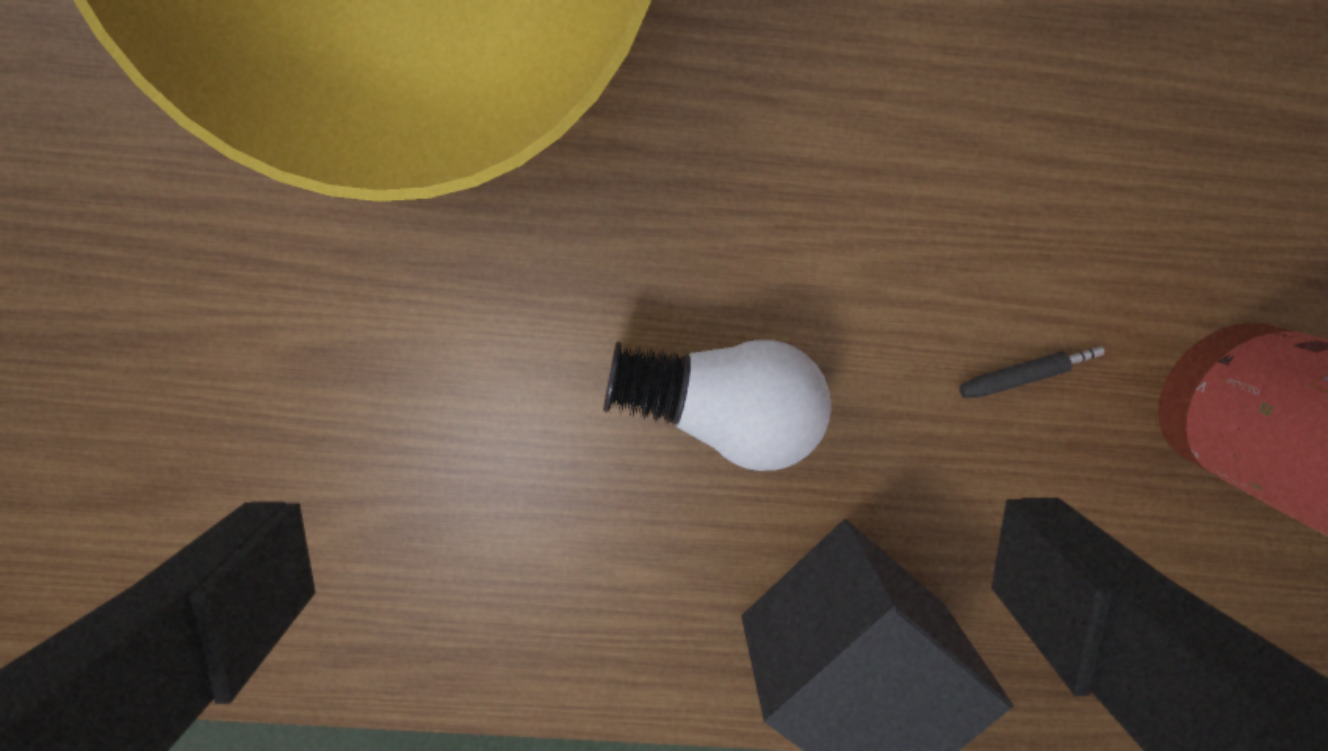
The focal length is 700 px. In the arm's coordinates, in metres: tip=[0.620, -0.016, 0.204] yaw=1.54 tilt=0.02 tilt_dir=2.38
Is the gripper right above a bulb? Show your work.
Bulb: at (730, 398)
Spot straight below the gripper: (648, 325)
Offset right in the image ~ 0.026 m
Offset up in the image ~ -0.015 m
Image right, in the arm's axes = (cos(yaw), sin(yaw)) = (cos(1.54), sin(1.54)) = (0.031, 1.000)
Image up, in the arm's axes = (-sin(yaw), cos(yaw)) = (-1.000, 0.031)
Move = offset right * image right + offset up * image up = 0.026 * (0.031, 1.000) + (-0.015) * (-1.000, 0.031) = (0.016, 0.026) m
New position = tip + move = (0.620, -0.016) + (0.016, 0.026) = (0.636, 0.010) m
Length of the move = sqrt(0.016**2 + 0.026**2) = 0.031 m
Lined up (within 0.02 m)? 0.031 >= 0.02, so no
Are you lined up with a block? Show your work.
Block: at (865, 656)
Spot straight below the gripper: (648, 325)
Offset right in the image ~ 0.071 m
Offset up in the image ~ -0.099 m
Image right, in the arm's axes = (cos(yaw), sin(yaw)) = (cos(1.54), sin(1.54)) = (0.031, 1.000)
Image up, in the arm's axes = (-sin(yaw), cos(yaw)) = (-1.000, 0.031)
Move = offset right * image right + offset up * image up = 0.071 * (0.031, 1.000) + (-0.099) * (-1.000, 0.031) = (0.101, 0.068) m
New position = tip + move = (0.620, -0.016) + (0.101, 0.068) = (0.721, 0.052) m
Length of the move = sqrt(0.101**2 + 0.068**2) = 0.122 m
Lined up (within 0.02 m)? 0.122 >= 0.02, so no
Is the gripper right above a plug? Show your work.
Plug: at (1024, 373)
Spot straight below the gripper: (648, 325)
Offset right in the image ~ 0.140 m
Offset up in the image ~ -0.018 m
Image right, in the arm's axes = (cos(yaw), sin(yaw)) = (cos(1.54), sin(1.54)) = (0.031, 1.000)
Image up, in the arm's axes = (-sin(yaw), cos(yaw)) = (-1.000, 0.031)
Move = offset right * image right + offset up * image up = 0.140 * (0.031, 1.000) + (-0.018) * (-1.000, 0.031) = (0.022, 0.139) m
New position = tip + move = (0.620, -0.016) + (0.022, 0.139) = (0.642, 0.123) m
Length of the move = sqrt(0.022**2 + 0.139**2) = 0.141 m
Lined up (within 0.02 m)? 0.141 >= 0.02, so no
